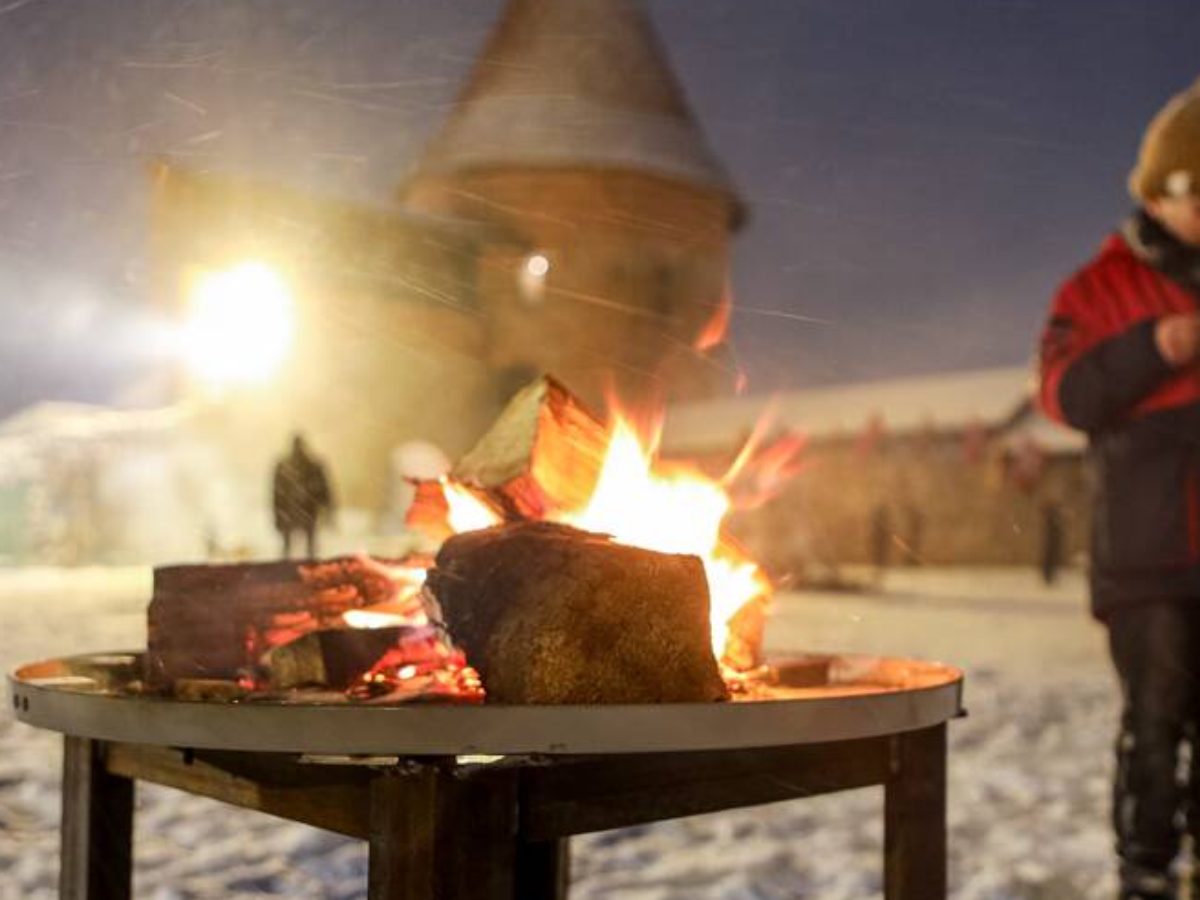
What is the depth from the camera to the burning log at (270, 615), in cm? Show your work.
Opposite edges: (147, 612), (402, 598)
True size parallel to the image plane: about 32.1 cm
Size in the image = sqrt((402 - 147)^2 + (612 - 598)^2) = 255 px
Focal length: about 1200 px
Distance from the camera = focal length * true size / size in the image = 1200 * 32.1 / 255 = 151.1 cm
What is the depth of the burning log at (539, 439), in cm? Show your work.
Opposite edges: (587, 406), (502, 507)
True size parallel to the image plane: about 17.0 cm
Size in the image = sqrt((587 - 502)^2 + (507 - 406)^2) = 132 px
Distance from the camera = focal length * true size / size in the image = 1200 * 17.0 / 132 = 154.5 cm
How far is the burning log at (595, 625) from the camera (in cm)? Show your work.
Opposite edges: (437, 611), (710, 608)
True size parallel to the image plane: about 28.6 cm
Size in the image = sqrt((710 - 437)^2 + (611 - 608)^2) = 273 px
Distance from the camera = focal length * true size / size in the image = 1200 * 28.6 / 273 = 125.7 cm
